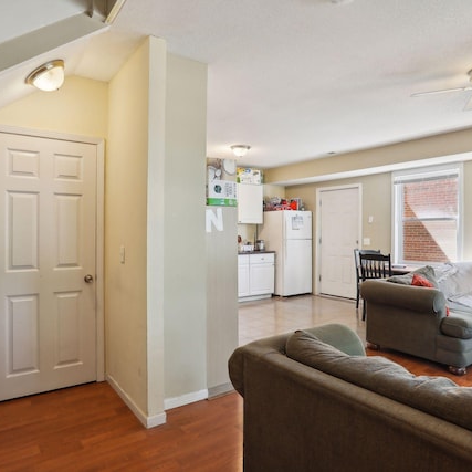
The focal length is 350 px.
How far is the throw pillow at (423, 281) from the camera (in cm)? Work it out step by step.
Edges: (411, 281), (433, 285)
Real span ≈ 22.7 cm
Span in pixels = √((433 - 411)² + (285 - 281)²) = 22 px
Depth = focal length × real span / span in pixels = 350 × 22.7 / 22 = 361.1 cm
